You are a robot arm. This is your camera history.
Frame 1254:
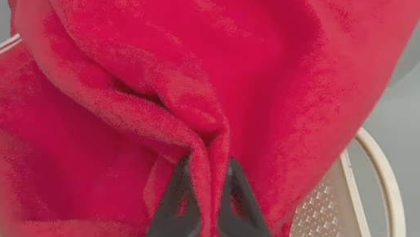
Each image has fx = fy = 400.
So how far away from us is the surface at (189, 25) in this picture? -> 5.1 inches
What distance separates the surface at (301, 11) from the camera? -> 5.2 inches
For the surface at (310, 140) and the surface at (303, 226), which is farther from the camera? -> The surface at (303, 226)
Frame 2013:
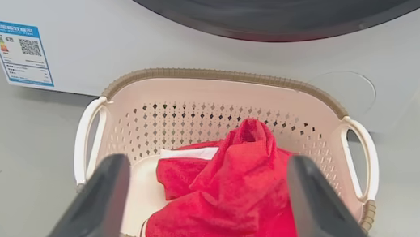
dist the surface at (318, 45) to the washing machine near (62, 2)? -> 11.8 inches
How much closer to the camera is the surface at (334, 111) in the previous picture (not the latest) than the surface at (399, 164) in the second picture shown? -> 18.4 inches
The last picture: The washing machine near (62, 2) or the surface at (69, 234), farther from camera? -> The washing machine near (62, 2)
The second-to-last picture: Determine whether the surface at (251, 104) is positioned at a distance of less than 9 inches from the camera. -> Yes
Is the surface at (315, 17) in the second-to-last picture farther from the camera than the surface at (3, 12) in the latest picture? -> No
